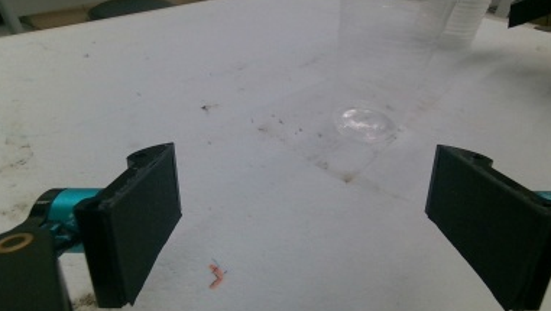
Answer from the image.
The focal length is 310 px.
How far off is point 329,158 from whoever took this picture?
Its depth is about 0.197 m.
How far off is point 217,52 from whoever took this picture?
Its depth is about 0.334 m.
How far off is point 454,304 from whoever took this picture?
Its depth is about 0.124 m.
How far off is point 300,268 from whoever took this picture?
Its depth is about 0.133 m.
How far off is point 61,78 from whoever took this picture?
Its depth is about 0.262 m.
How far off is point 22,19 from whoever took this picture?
Its depth is about 1.368 m.
